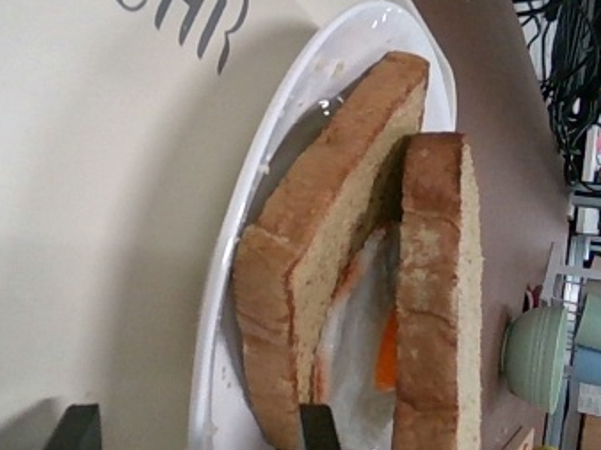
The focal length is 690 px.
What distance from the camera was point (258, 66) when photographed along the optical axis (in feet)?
0.734

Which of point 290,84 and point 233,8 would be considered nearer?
point 290,84

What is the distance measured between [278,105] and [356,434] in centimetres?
12.9

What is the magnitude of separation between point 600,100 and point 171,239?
1.108 metres

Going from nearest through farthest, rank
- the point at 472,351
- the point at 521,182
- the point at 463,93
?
the point at 472,351 < the point at 463,93 < the point at 521,182

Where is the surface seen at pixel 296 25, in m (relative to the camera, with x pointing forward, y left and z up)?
(0.243, 0.002, 0.071)

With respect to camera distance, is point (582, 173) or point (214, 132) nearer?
point (214, 132)

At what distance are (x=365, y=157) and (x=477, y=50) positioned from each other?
1.110 feet

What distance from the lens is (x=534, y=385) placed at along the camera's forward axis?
774 millimetres

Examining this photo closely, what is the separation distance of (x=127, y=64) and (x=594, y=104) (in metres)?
1.096

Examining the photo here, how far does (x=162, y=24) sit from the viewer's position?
0.579 feet

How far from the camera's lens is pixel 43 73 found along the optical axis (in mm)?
142

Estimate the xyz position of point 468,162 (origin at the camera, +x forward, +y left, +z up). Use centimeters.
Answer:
(24.4, -5.8, 2.2)

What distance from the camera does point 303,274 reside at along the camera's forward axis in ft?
0.632

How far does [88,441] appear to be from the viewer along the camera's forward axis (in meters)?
0.150

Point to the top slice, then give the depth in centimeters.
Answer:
(436, 281), 21.1 centimeters

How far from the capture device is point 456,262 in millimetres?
212

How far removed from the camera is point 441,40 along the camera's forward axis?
1.391 feet
